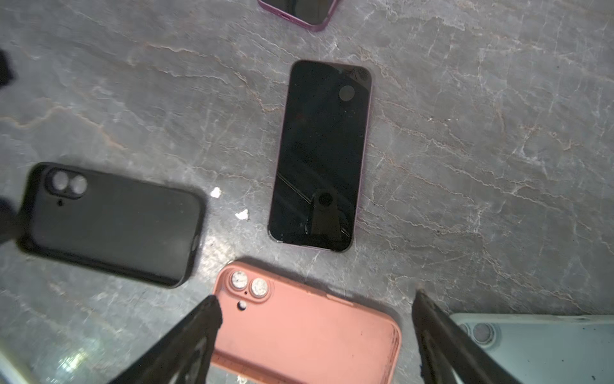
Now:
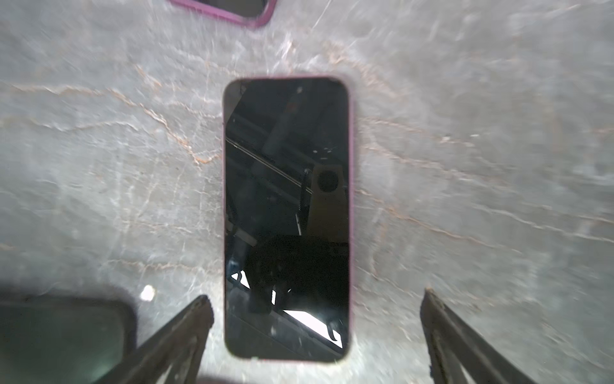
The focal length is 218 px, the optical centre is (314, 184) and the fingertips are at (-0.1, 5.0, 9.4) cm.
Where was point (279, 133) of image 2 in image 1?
[322, 97]
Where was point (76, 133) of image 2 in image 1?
[184, 79]
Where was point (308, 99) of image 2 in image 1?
[344, 79]
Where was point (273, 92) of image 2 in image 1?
[321, 72]
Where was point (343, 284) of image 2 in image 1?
[354, 197]
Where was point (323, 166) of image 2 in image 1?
[349, 121]
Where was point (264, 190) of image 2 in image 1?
[308, 132]
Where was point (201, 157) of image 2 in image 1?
[267, 107]
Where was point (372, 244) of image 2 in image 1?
[374, 180]
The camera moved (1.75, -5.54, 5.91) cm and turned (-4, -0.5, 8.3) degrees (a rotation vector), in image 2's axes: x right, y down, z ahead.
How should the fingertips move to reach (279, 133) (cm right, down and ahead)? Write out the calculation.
In image 1: (322, 97)
Lens distortion: small, but non-square pixels can throw off triangulation
Depth ≈ 12.0 cm
Right of the camera ≈ -2.0 cm
Down from the camera ≈ -2.6 cm
Offset = (right, down, depth) - fingertips = (-2.0, -2.6, 12.0) - (-0.1, 5.0, 9.4) = (-1.9, -7.6, 2.6) cm
Would the fingertips close on that exact spot? no
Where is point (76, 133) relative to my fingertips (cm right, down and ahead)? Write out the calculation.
In image 1: (184, 79)
Lens distortion: small
With the camera's turn undone = (184, 79) rotated by (4, 0.5, -8.3) degrees = (167, 81)
Parallax in x = 167 - 76 = 91 px
Pixels from centre = 167 - 314 = -147 px
Depth = (focal length * move right - pixels from centre * move ahead) / parallax = (218 * 1.75 - (-147) * 5.91) / 91 = (381.5 - (-868.77)) / 91 = 1250.27 / 91 = 13.7 cm
Right of the camera ≈ -15.1 cm
Down from the camera ≈ -3.0 cm
Offset = (right, down, depth) - fingertips = (-15.1, -3.0, 13.7) - (-0.1, 5.0, 9.4) = (-15.0, -8.0, 4.3) cm
Would the fingertips close on that exact spot? no
